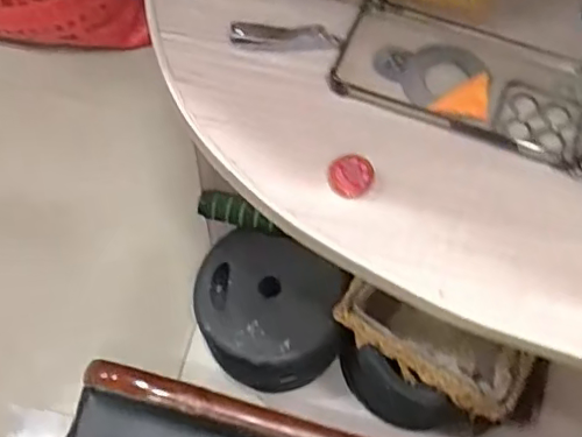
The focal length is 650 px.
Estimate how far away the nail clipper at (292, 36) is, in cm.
43.4
